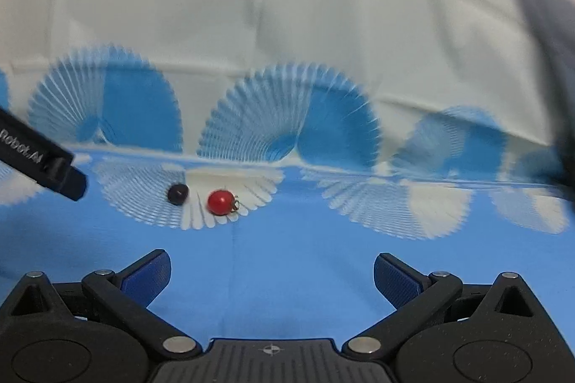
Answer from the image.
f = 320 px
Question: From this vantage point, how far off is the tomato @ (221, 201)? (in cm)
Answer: 36.4 cm

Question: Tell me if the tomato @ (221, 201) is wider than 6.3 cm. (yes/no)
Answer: no

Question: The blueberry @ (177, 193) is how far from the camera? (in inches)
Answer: 14.6 in

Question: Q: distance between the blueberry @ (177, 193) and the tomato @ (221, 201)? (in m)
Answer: 0.058 m

